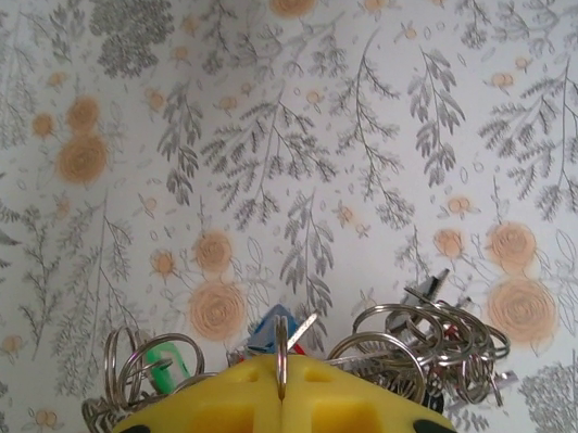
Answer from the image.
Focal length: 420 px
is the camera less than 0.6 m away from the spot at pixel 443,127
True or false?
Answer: True.
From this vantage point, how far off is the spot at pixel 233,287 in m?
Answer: 0.29 m, roughly.
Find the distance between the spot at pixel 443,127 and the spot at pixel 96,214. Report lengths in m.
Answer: ~0.27 m
